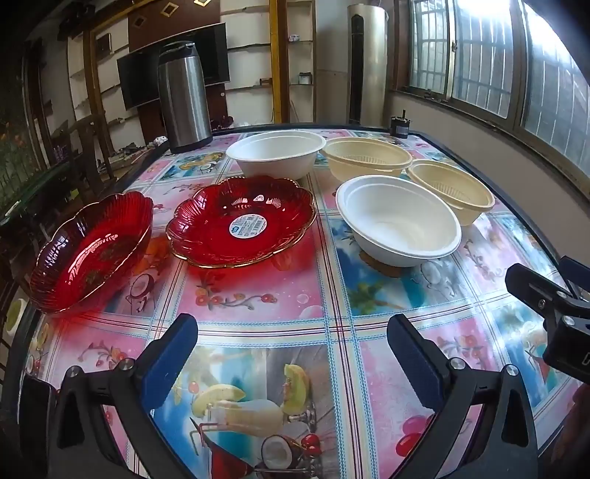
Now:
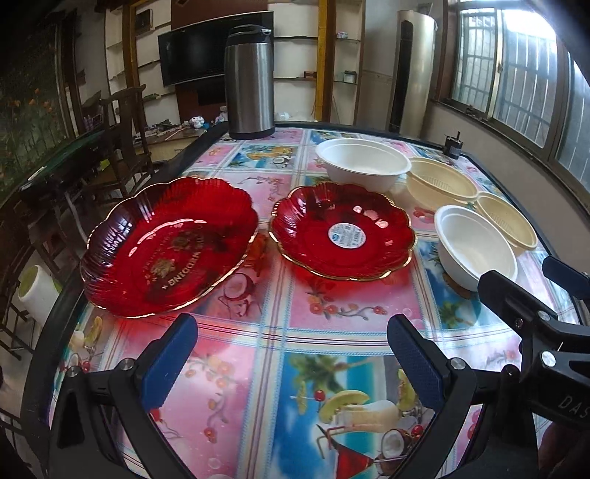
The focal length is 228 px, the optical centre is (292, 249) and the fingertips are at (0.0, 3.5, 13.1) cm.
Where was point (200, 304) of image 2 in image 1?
[111, 304]
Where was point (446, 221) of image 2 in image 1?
[359, 192]
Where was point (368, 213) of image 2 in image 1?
[271, 200]
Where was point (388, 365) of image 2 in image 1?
[271, 359]
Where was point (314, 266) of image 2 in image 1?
[205, 260]
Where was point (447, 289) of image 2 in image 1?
[365, 268]
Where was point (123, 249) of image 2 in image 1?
[64, 265]
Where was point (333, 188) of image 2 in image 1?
[237, 182]
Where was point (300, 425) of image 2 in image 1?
[175, 415]
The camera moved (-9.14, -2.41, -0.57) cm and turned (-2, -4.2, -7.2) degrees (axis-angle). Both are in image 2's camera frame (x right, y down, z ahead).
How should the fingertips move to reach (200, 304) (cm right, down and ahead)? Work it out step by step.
Match in image 1: (111, 304)
Lens distortion: too large to triangulate
Estimated depth ≈ 19.5 cm
Right of the camera ≈ -8.5 cm
Down from the camera ≈ 5.1 cm
Offset = (right, down, depth) − fingertips = (-8.5, 5.1, 19.5) − (0.0, 3.5, 13.1) = (-8.5, 1.6, 6.4) cm
Would the fingertips close on that exact spot? no
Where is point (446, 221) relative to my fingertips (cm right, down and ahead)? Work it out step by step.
Match in image 1: (359, 192)
Lens distortion: too large to triangulate
Estimated depth ≈ 23.5 cm
Right of the camera ≈ 19.1 cm
Down from the camera ≈ -3.6 cm
Offset = (right, down, depth) − fingertips = (19.1, -3.6, 23.5) − (0.0, 3.5, 13.1) = (19.1, -7.1, 10.4) cm
Would the fingertips close on that exact spot? no
